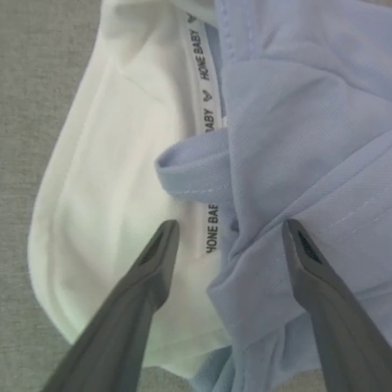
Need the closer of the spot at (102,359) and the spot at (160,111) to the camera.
spot at (102,359)

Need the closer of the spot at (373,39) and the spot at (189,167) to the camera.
spot at (189,167)

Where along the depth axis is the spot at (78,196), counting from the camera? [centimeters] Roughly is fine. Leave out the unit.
12

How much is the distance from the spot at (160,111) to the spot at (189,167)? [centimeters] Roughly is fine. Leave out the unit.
3

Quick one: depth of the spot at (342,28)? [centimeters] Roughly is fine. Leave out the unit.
12

